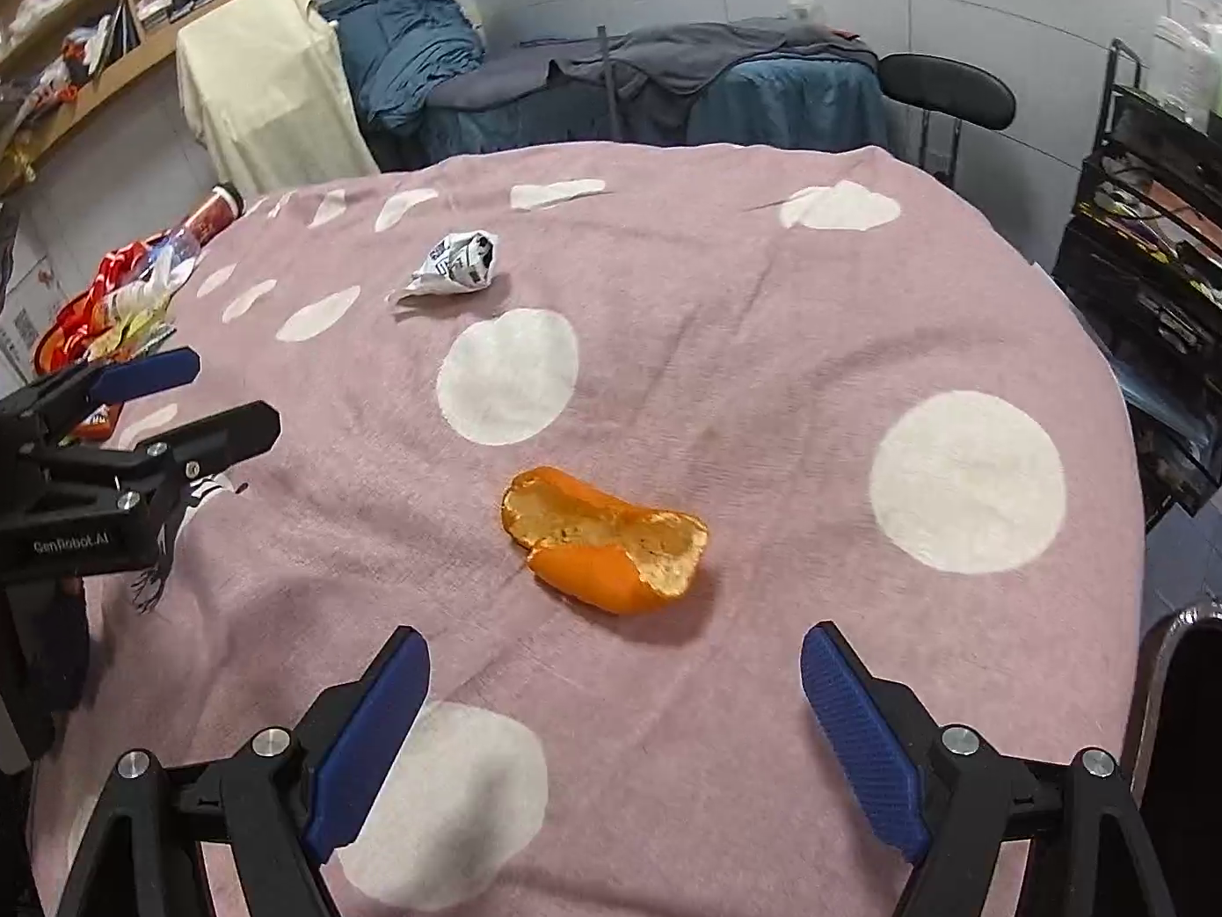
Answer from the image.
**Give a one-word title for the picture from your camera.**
Peel

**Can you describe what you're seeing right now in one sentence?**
A piece of orange peel and a crumpled white wrapper lie on a spotted pink cloth, with black gripper jaws with blue pads in front and another gripper reaching in from the left.

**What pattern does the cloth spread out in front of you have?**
It has large white spots on a dusty pink background.

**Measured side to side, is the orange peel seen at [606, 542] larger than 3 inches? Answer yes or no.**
no

